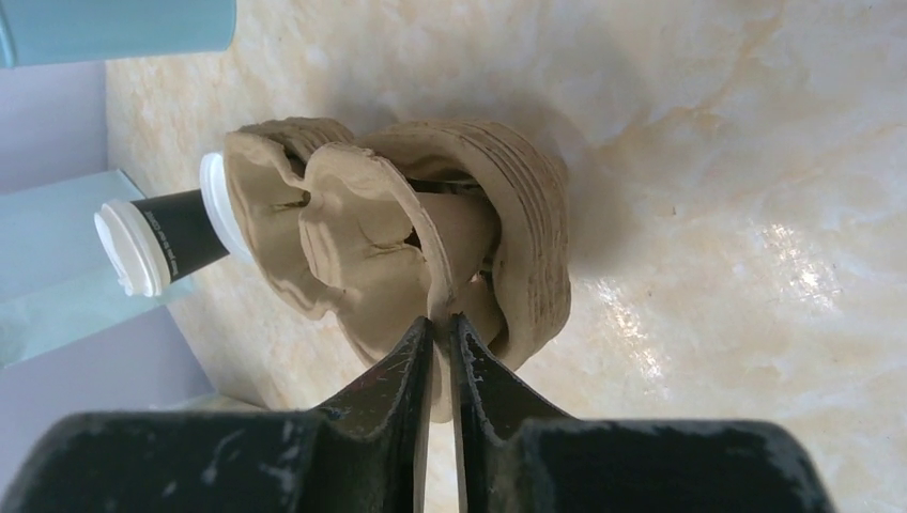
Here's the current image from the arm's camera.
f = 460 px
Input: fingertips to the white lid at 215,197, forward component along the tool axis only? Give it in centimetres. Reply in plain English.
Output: Measured along the approach axis, the fingertips are short of the white lid at 215,197 by 21.3 centimetres.
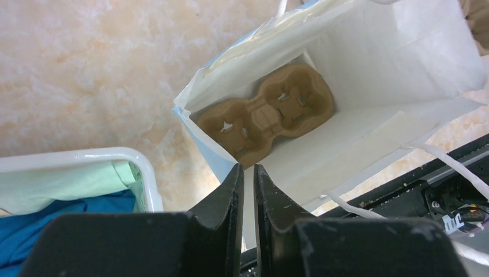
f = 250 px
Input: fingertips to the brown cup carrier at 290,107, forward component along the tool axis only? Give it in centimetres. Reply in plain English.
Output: Measured along the approach axis, the fingertips are short of the brown cup carrier at 290,107 by 21.5 centimetres.
